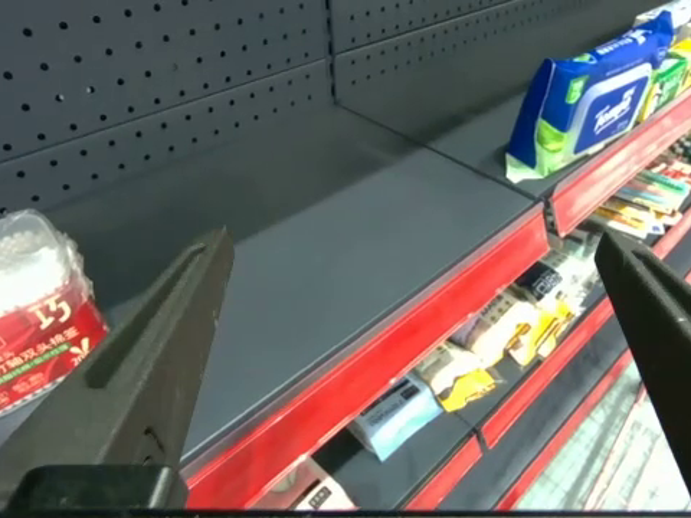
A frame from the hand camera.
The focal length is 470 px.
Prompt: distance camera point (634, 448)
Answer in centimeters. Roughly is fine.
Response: 115 centimeters

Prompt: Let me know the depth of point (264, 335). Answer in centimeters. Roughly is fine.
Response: 33 centimeters

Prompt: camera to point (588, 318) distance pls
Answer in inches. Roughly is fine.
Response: 33 inches

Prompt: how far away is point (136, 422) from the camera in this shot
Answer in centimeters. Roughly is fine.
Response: 8 centimeters

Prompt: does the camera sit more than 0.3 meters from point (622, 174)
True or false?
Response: true

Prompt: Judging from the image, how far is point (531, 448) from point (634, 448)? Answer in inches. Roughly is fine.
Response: 13 inches

